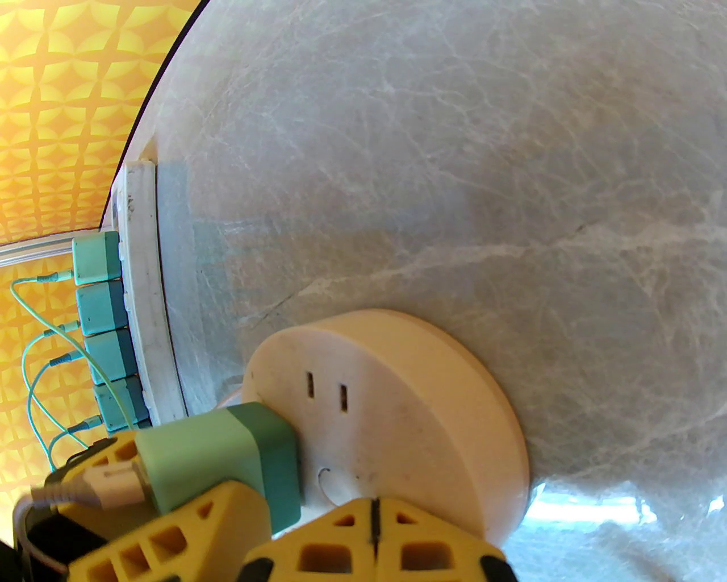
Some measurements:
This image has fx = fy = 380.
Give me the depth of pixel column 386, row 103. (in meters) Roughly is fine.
0.10 meters
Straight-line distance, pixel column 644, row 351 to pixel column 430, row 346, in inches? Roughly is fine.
2 inches
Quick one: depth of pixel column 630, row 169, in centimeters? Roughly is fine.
6 centimeters
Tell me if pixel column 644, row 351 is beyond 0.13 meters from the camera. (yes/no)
No
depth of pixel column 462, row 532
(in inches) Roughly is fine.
3 inches
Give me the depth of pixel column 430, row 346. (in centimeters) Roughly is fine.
9 centimeters
